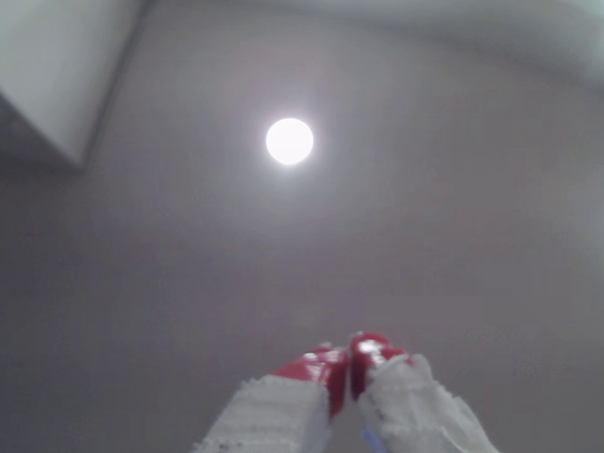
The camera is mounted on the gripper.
The depth of the surface at 201,413 is 681 mm.
The camera is separated from the surface at 381,117 by 775 mm.
The depth at the surface at 139,83 is 777 mm.
Looking through the camera, the surface at 475,344 is about 711 mm away.
The Euclidean distance from the surface at 381,117 to the surface at 475,344 measures 337 mm.
The estimated depth of the surface at 219,33 from the camera is 796 mm.
The surface at 420,261 and the surface at 139,83 are 469 mm apart.
The surface at 412,161 lies at roughly 763 mm from the camera.
